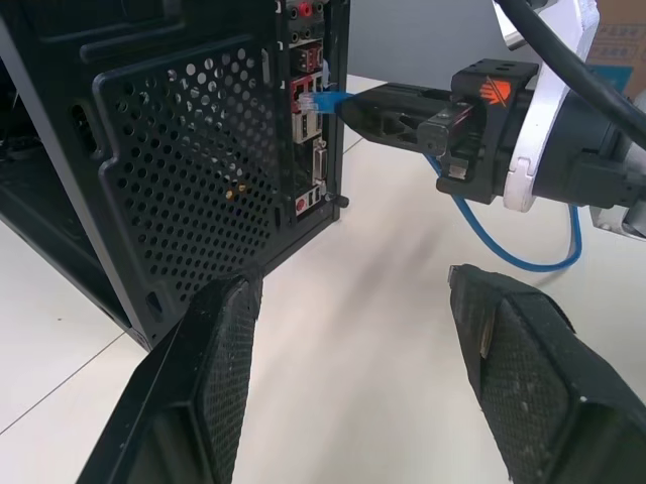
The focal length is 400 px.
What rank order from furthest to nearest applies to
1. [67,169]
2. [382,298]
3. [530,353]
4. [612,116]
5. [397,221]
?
[397,221]
[382,298]
[67,169]
[612,116]
[530,353]

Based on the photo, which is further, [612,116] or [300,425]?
[300,425]

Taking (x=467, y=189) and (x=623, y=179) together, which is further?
(x=467, y=189)

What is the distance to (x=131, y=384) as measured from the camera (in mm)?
63

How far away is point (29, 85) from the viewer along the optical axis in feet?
0.467

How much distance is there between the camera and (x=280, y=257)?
12.27 inches

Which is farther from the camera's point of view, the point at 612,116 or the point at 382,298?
the point at 382,298

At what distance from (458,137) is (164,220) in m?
0.153

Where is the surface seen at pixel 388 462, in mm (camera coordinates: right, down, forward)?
(33, 112, 202)

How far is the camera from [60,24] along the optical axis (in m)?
0.140

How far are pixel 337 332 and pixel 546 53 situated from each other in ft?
0.644

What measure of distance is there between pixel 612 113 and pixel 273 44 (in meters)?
0.169

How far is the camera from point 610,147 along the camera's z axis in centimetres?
14.8

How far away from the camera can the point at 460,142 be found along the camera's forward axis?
18.1cm

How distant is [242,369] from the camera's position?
0.264 ft

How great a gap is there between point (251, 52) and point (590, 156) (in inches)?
6.59

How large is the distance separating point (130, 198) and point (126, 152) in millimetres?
23

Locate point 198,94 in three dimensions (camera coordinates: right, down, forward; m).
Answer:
(-0.062, -0.074, 0.197)

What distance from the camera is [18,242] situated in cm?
35.1

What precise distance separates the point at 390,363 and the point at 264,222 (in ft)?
0.421

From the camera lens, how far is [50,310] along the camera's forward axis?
0.955 ft

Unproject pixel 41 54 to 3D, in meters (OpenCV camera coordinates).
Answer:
(-0.100, -0.067, 0.140)

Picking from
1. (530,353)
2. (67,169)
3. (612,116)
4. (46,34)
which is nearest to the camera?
(530,353)
